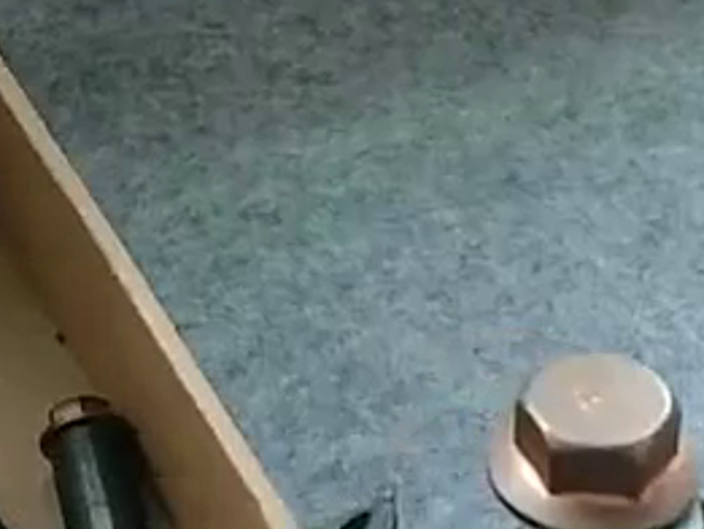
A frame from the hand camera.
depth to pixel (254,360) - 33.3 centimeters
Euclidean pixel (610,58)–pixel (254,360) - 19.2 centimeters
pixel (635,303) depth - 36.3 centimeters
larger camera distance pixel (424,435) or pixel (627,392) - Pixel (424,435)
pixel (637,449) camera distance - 11.7 centimeters
